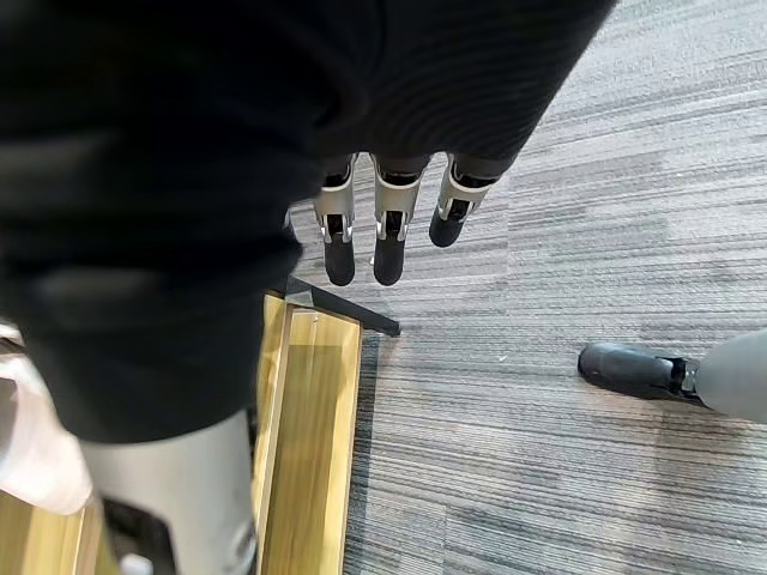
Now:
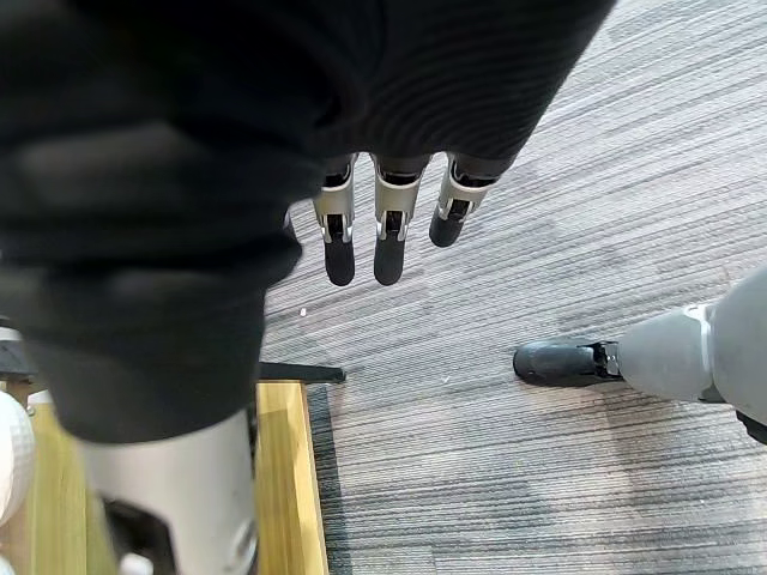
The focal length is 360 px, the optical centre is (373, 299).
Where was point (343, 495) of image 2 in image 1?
[373, 438]
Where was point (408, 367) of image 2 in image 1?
[465, 337]
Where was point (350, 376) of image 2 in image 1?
[405, 332]
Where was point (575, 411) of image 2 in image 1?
[631, 421]
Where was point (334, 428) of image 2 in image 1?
[379, 376]
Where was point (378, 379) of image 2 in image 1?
[432, 341]
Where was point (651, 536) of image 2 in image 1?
[673, 559]
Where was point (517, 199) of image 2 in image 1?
[632, 189]
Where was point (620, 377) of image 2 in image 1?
[693, 397]
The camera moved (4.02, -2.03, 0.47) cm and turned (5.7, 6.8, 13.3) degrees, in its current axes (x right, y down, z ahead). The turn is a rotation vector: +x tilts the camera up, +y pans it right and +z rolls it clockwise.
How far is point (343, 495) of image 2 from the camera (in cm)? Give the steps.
Match in image 1: (373, 438)
Lens distortion: small
Without the rotation = (373, 438) rotated by (-5.7, -6.8, -13.3) degrees = (367, 482)
Shift in x = 367 - 343 = 24 px
Pixels from centre = 367 - 373 = -6 px
Depth = (focal length · move right - pixels from centre · move ahead) / shift = (360 · 4.02 - (-6) · 0.47) / 24 = (1447.2 - (-2.82)) / 24 = 1450.02 / 24 = 60.4 cm
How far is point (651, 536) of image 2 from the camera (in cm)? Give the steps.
Match in image 1: (673, 559)
Lens distortion: too large to triangulate
Estimated depth ≈ 44.3 cm
